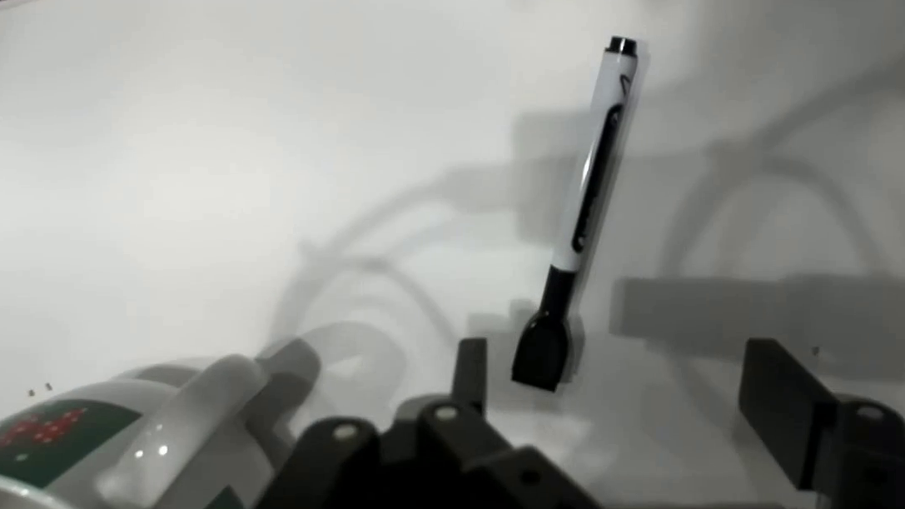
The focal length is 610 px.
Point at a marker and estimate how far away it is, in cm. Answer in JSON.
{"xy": [542, 351], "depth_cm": 22.3}
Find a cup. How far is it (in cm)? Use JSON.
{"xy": [116, 477], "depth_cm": 17.5}
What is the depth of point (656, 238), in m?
0.212
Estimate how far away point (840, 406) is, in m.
0.125
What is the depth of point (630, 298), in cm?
22.0
